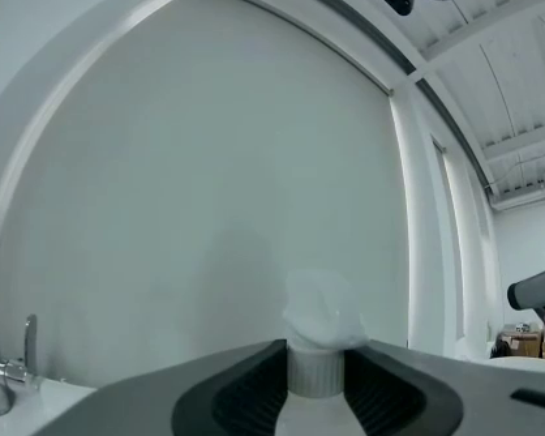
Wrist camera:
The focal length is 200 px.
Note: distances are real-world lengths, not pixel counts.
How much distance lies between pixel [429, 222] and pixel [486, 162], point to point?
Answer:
Just about 234 cm.
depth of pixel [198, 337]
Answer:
The camera is 44 cm from pixel [198, 337].
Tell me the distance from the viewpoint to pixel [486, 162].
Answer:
169 cm from the camera.
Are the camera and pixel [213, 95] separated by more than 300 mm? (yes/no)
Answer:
Yes.
